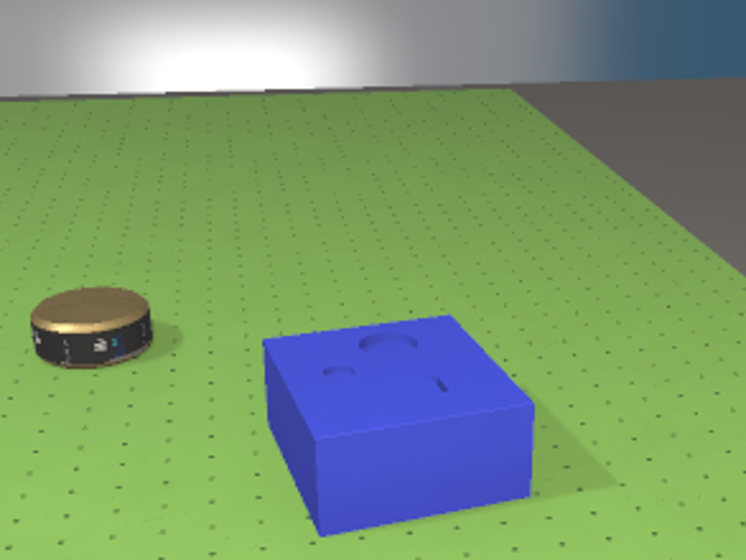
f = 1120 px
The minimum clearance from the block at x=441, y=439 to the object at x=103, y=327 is 151 millimeters.
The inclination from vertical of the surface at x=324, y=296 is 90 degrees.
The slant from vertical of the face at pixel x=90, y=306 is 90 degrees.
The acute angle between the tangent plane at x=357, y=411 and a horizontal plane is 0 degrees.
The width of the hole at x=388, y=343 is 37 millimeters.
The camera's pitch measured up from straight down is 69 degrees.
